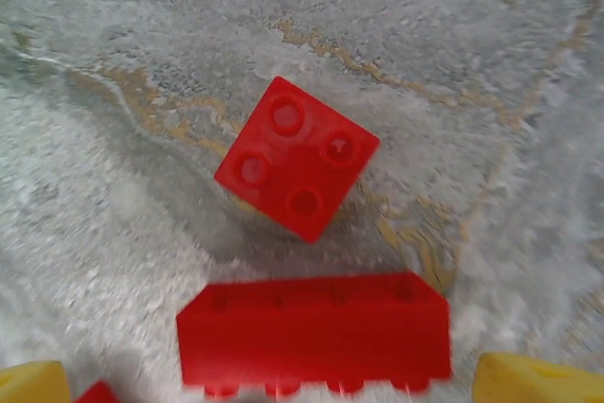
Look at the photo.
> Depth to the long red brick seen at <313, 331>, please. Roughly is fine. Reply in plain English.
It's about 0.10 meters away.
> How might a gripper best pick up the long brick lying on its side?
Close the jaws gently around its middle so it stays balanced when lifted.
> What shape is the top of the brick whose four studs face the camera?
Square
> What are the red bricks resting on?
A grey, stone-like surface
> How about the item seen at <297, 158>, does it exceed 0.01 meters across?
Yes.
